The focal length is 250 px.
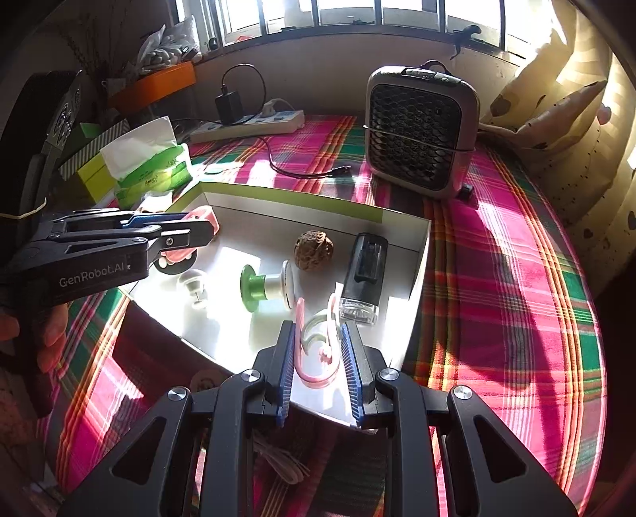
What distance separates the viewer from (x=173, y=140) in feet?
1.001

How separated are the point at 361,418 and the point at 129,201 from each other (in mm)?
391

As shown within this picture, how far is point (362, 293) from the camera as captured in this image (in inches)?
5.88

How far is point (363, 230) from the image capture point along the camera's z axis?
19.9 cm

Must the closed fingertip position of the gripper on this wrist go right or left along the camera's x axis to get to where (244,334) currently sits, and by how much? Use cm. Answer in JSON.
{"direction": "left", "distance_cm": 5.1}

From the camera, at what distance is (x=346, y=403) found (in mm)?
125

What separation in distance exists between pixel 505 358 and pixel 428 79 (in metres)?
0.232

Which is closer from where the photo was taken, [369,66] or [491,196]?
[491,196]

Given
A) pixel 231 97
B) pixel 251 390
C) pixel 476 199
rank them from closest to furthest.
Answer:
pixel 251 390 < pixel 476 199 < pixel 231 97

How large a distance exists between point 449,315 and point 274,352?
0.417ft

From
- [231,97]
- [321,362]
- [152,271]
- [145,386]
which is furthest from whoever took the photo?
[231,97]

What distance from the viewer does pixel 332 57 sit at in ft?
1.285

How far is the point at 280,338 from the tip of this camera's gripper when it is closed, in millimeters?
32

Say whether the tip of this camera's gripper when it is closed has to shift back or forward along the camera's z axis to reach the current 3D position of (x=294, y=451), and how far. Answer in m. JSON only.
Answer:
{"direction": "back", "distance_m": 0.018}

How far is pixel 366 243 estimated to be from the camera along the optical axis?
0.174 meters

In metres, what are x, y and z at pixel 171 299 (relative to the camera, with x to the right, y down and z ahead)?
(-0.124, 0.028, 0.184)

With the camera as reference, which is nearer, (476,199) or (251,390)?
(251,390)

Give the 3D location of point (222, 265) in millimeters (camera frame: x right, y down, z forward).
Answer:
(-81, -2, 202)

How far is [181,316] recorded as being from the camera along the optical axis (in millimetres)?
173

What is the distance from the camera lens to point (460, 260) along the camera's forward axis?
18.3 centimetres

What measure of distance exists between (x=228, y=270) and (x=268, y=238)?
4.6cm

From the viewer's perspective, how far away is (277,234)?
218mm

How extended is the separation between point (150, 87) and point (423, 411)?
2.323 feet

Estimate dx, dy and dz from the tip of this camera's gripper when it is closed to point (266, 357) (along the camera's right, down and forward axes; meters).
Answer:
(-0.020, -0.001, -0.038)

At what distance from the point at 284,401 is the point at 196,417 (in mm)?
30

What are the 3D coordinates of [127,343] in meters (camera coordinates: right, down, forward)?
(-0.165, 0.068, 0.161)

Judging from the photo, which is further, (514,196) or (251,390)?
(514,196)
